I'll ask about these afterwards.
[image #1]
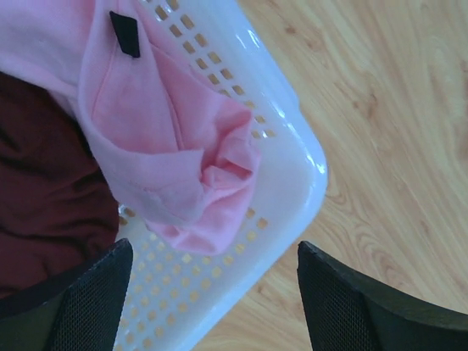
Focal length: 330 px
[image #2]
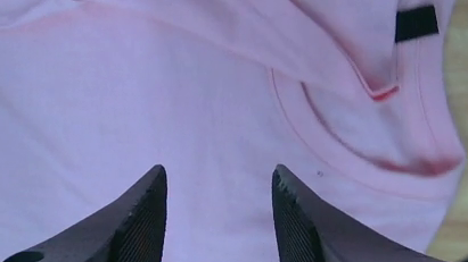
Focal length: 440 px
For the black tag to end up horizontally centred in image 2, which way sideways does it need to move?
left

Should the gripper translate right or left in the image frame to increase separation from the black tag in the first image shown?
right

